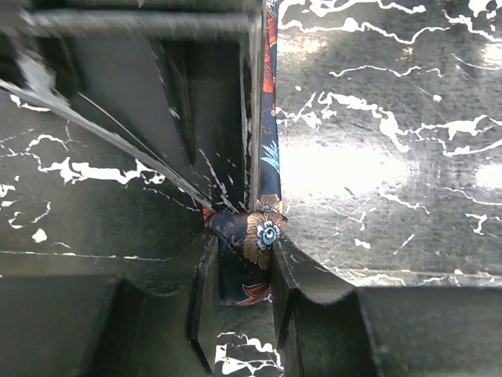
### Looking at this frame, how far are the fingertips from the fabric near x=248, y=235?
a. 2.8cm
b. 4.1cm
a.

